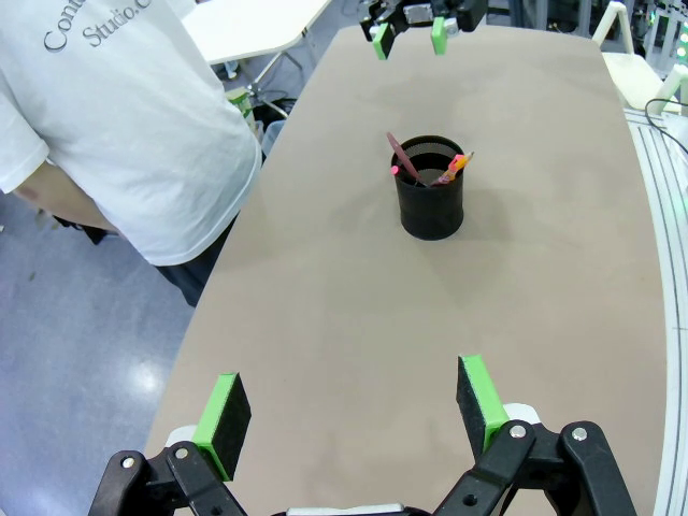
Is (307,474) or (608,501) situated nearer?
(608,501)

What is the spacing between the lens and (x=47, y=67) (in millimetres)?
322

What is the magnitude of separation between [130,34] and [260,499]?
60.1 centimetres

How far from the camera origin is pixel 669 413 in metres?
0.400

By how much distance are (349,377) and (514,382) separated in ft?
0.587

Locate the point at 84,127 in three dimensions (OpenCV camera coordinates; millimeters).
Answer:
(-342, -182, 405)

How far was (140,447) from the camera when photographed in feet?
4.574

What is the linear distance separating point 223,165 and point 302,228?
0.197 metres

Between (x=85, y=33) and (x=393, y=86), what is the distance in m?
0.516

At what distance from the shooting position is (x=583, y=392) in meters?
0.348

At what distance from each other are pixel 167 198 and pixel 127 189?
0.065 meters

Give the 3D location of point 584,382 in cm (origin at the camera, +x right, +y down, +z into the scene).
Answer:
(25.4, 12.4, 35.2)

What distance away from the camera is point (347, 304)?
1.522 ft

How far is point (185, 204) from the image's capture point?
1.868 feet

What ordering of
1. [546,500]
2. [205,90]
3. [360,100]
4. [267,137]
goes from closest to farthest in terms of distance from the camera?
[546,500] → [205,90] → [360,100] → [267,137]

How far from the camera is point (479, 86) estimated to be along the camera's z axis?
0.609 m

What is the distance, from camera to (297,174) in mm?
590

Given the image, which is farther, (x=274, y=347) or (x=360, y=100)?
(x=360, y=100)

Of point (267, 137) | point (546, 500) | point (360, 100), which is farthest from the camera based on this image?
point (267, 137)

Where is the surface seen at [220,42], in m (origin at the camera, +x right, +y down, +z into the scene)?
(-0.363, -0.646, 0.956)

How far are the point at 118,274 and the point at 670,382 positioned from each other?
7.572 ft

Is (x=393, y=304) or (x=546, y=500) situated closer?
(x=546, y=500)

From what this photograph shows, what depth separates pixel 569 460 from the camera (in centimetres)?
8.0
